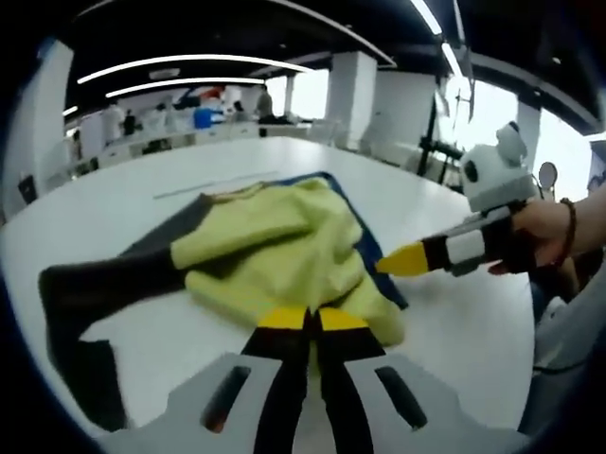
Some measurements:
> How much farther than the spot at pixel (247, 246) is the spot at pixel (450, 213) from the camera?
around 0.21 meters
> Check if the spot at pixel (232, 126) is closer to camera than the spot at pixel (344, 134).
yes
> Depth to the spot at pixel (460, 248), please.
around 0.13 meters
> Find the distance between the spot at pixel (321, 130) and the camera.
around 2.42 meters
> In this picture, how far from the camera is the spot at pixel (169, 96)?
around 4.08 meters
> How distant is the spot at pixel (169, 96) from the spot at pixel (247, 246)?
around 6.95 meters
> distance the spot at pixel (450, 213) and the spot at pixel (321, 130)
around 2.37 meters
